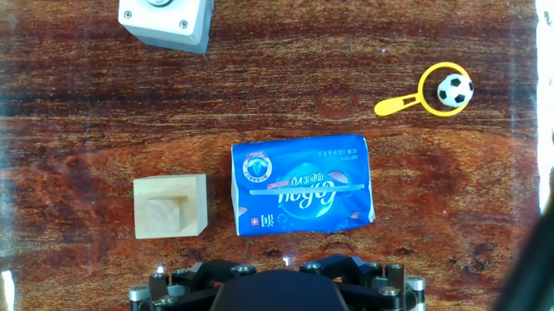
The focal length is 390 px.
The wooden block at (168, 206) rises 9.2 cm from the tabletop.
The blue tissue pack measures 9.5 cm across.
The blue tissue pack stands 5.5 cm high.
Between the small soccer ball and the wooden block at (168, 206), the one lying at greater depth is the small soccer ball.
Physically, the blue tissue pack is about 14.1 cm in length.
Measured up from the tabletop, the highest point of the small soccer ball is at 3.5 cm.
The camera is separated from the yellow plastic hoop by 44.4 cm.
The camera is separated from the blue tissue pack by 39.8 cm.
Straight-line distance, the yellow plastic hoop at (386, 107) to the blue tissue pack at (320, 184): 12.5 cm.
